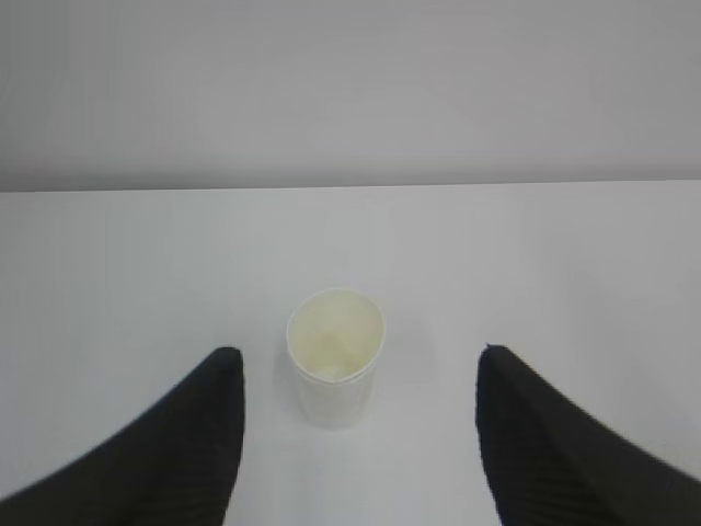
The depth of the point at (529, 157) is 62.4 centimetres.
The camera sees the point at (277, 178) at a depth of 62.6 centimetres.
The estimated depth of the paper cup at pixel (334, 357) from the camera is 43.0 centimetres.
